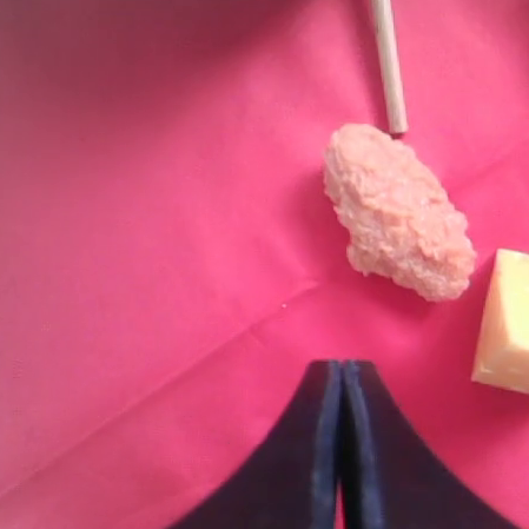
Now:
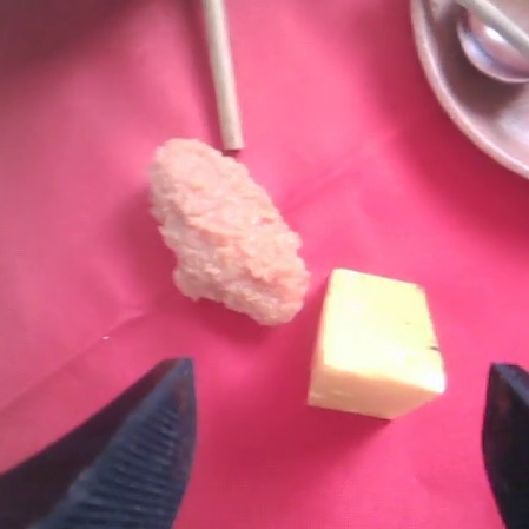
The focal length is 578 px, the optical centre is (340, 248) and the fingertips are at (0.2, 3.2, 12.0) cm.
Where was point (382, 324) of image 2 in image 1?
out of view
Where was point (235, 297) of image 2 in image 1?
[405, 273]
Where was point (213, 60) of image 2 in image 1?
[380, 47]
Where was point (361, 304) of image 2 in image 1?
out of view
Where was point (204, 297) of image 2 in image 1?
[374, 272]
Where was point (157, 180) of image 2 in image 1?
[333, 163]
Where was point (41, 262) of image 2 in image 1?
[226, 235]
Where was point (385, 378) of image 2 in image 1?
out of view
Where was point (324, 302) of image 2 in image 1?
[492, 281]
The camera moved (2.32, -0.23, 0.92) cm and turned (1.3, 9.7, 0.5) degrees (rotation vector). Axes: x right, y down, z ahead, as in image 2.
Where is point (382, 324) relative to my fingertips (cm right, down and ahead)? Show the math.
In image 1: out of view, so can't triangulate
Depth: about 16.8 cm
Right of the camera = (x - centre x) * depth / focal length = (382 - 340) * 16.8 / 578 = 1.2 cm
Down from the camera = (y - centre y) * depth / focal length = (324 - 248) * 16.8 / 578 = 2.2 cm
From the fingertips = (right, down, depth) - fingertips = (1.2, 2.2, 16.8) - (0.2, 3.2, 12.0) = (1.0, -1.0, 4.8) cm
Would closing now pinch that exact spot? no
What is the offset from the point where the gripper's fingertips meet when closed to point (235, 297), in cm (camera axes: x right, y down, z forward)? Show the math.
In image 1: (405, 273)
Lens distortion: small
With the camera's turn undone = (405, 273) rotated by (-1.3, -9.7, -0.5) degrees = (307, 286)
Parallax in x = 307 - 235 = 72 px
Pixels from centre = 307 - 340 = -33 px
Depth = (focal length * move right - pixels from centre * move ahead) / parallax = (578 * 2.32 - (-33) * 0.92) / 72 = (1340.96 - (-30.36)) / 72 = 1371.32 / 72 = 19.0 cm
Right of the camera = (x - centre x) * depth / focal length = (235 - 340) * 19.0 / 578 = -3.5 cm
Down from the camera = (y - centre y) * depth / focal length = (297 - 248) * 19.0 / 578 = 1.6 cm
From the fingertips = (right, down, depth) - fingertips = (-3.5, 1.6, 19.0) - (0.2, 3.2, 12.0) = (-3.7, -1.6, 7.0) cm
Would closing now pinch that exact spot? no
